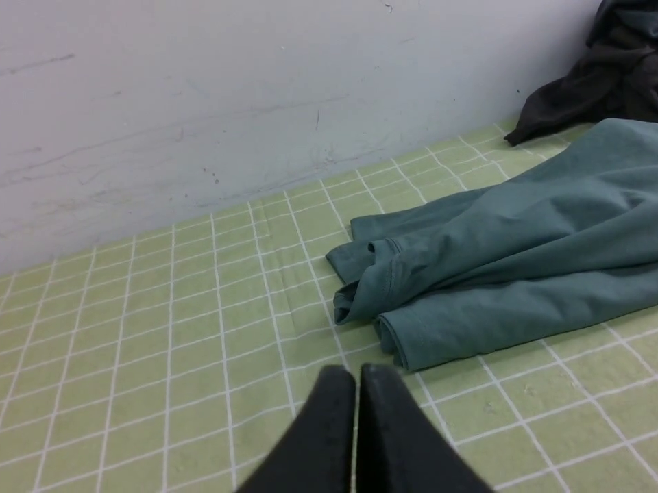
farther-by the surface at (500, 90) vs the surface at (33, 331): 18.1 cm
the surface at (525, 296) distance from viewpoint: 46.4 cm
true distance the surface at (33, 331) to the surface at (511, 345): 47.0 cm
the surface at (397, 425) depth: 9.0 cm
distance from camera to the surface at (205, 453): 44.3 cm
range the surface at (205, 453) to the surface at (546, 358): 25.5 cm
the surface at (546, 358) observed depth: 44.5 cm
